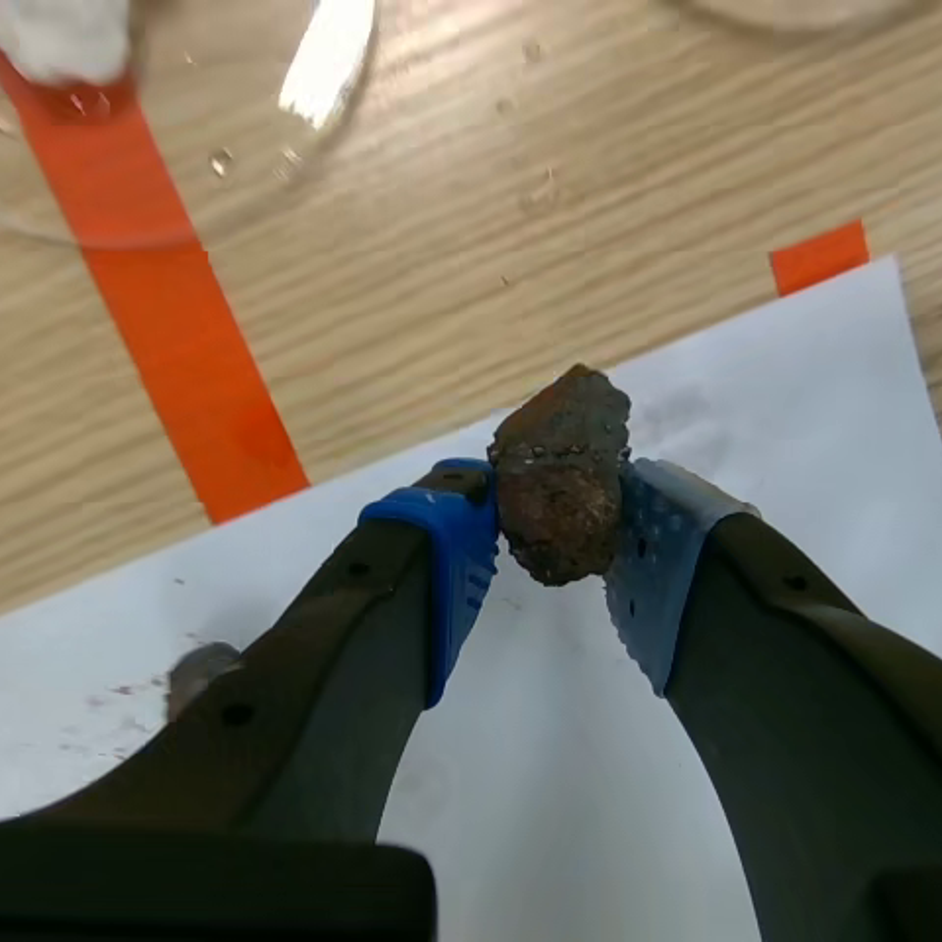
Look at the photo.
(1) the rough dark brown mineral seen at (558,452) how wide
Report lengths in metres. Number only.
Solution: 0.021
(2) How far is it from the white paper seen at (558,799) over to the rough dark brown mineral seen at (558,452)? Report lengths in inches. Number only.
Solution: 2.9
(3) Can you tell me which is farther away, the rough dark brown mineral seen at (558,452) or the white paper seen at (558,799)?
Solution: white paper
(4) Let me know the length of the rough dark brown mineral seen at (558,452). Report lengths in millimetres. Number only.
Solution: 39
